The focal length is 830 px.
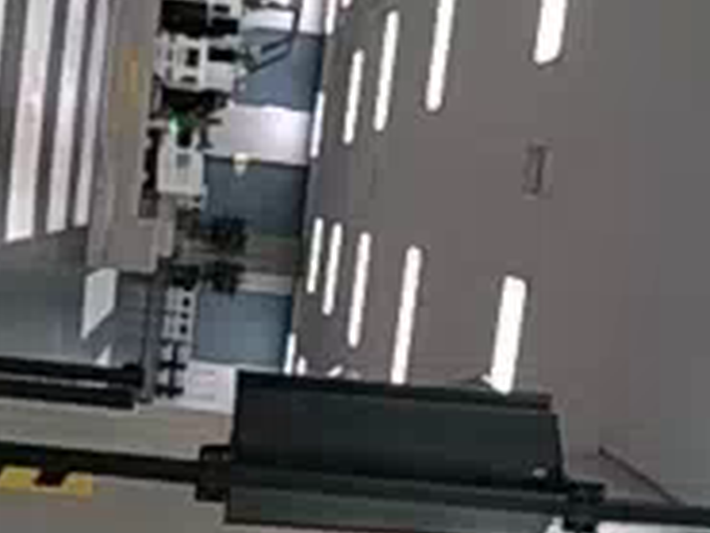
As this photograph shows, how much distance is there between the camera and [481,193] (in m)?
5.490

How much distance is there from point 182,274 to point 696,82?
376.77 inches

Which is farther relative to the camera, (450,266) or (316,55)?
(316,55)

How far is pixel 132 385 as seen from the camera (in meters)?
2.643

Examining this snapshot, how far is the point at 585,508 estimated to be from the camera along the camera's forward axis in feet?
5.892

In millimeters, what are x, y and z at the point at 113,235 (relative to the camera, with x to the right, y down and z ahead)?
(-2119, -268, 7049)

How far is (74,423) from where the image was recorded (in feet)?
8.868

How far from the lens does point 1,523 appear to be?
2354 mm

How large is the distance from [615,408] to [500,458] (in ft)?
5.796

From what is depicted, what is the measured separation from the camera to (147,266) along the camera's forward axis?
7.425m

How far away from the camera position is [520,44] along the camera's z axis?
16.962ft

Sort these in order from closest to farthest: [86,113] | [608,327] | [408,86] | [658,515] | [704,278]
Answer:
[658,515], [704,278], [608,327], [86,113], [408,86]

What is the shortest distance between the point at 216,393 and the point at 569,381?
322.21 inches

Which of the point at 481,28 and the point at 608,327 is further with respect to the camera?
the point at 481,28

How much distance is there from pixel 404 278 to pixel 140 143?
265.9cm

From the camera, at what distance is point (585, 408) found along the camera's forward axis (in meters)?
3.686

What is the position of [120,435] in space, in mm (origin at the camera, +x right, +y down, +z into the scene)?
(-778, 560, 2676)

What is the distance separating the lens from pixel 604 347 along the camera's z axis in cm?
360.7

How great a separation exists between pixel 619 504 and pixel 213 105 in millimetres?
9333

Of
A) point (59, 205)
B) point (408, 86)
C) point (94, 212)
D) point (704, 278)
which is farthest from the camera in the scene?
point (408, 86)

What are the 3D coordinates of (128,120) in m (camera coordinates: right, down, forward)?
(-2.011, -1.292, 7.147)

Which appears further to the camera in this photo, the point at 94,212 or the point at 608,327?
the point at 94,212

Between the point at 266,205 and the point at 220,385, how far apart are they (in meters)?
2.918
